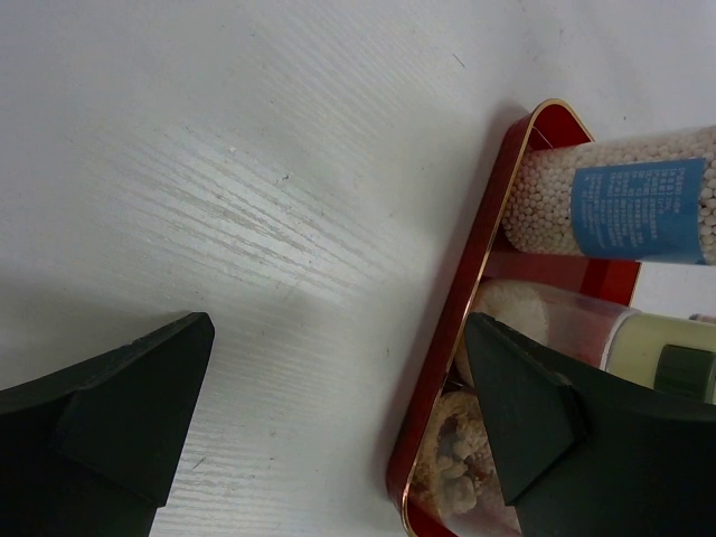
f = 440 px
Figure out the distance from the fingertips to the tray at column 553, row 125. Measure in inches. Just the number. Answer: 7.4
